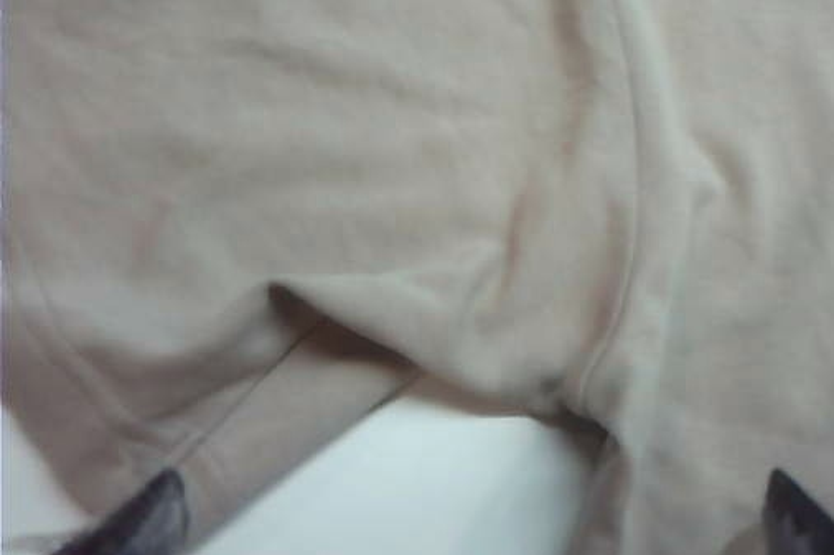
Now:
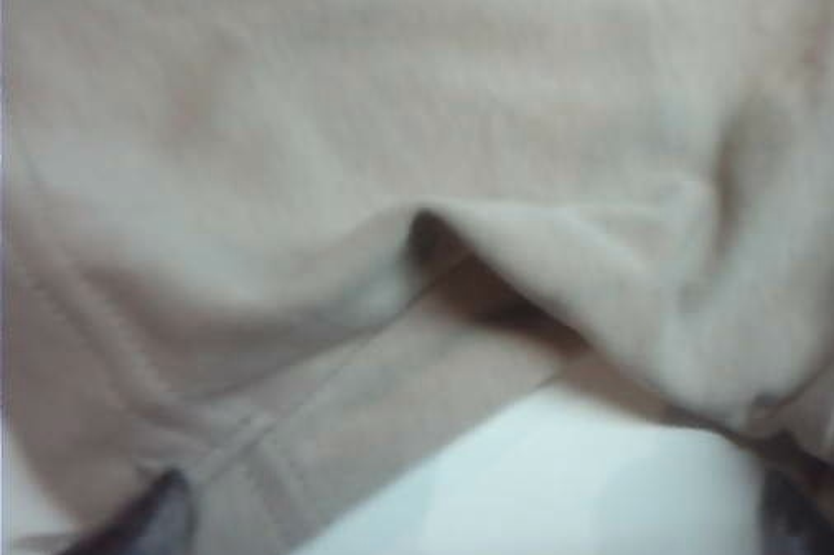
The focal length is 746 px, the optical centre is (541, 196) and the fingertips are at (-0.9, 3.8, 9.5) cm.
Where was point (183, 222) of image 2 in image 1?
[139, 317]
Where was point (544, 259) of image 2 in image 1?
[357, 304]
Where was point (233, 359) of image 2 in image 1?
[166, 391]
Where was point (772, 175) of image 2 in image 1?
[537, 230]
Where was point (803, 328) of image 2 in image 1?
[573, 330]
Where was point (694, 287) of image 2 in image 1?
[488, 314]
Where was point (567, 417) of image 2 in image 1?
[414, 418]
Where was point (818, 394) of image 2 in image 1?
[575, 371]
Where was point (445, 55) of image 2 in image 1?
[310, 189]
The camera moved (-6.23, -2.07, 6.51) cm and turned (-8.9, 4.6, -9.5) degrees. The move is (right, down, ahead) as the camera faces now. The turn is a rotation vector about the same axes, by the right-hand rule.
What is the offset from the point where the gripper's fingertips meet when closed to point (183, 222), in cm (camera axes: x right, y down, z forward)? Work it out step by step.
Match in image 1: (139, 317)
Lens distortion: small
Without the rotation = (139, 317) rotated by (8.9, -4.6, 9.5) degrees = (55, 128)
Disparity in x = 55 - 183 = -128 px
Pixels from centre = 55 - 541 = -486 px
Depth = (focal length · move right - pixels from centre · move ahead) / disparity = (746 · (-6.23) - (-486) · 6.51) / (-128) = (-4647.58 - (-3163.86)) / (-128) = -1483.72 / (-128) = 11.6 cm
Right of the camera = (x - centre x) · depth / focal length = (183 - 541) · 11.6 / 746 = -5.6 cm
Down from the camera = (y - centre y) · depth / focal length = (222 - 196) · 11.6 / 746 = 0.4 cm
From the fingertips = (right, down, depth) - fingertips = (-5.6, 0.4, 11.6) - (-0.9, 3.8, 9.5) = (-4.7, -3.4, 2.1) cm
If I closed now, would that point be between the fingertips? no
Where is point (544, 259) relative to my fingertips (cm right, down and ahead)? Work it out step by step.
Match in image 1: (357, 304)
Lens distortion: small
Without the rotation = (357, 304) rotated by (8.9, -4.6, 9.5) degrees = (288, 152)
Disparity in x = 288 - 544 = -256 px
Pixels from centre = 288 - 541 = -253 px
Depth = (focal length · move right - pixels from centre · move ahead) / disparity = (746 · (-6.23) - (-253) · 6.51) / (-256) = (-4647.58 - (-1647.03)) / (-256) = -3000.55 / (-256) = 11.7 cm
Right of the camera = (x - centre x) · depth / focal length = (544 - 541) · 11.7 / 746 = 0.0 cm
Down from the camera = (y - centre y) · depth / focal length = (259 - 196) · 11.7 / 746 = 1.0 cm
From the fingertips = (right, down, depth) - fingertips = (0.0, 1.0, 11.7) - (-0.9, 3.8, 9.5) = (0.9, -2.8, 2.2) cm
If I closed now, would that point be between the fingertips? no
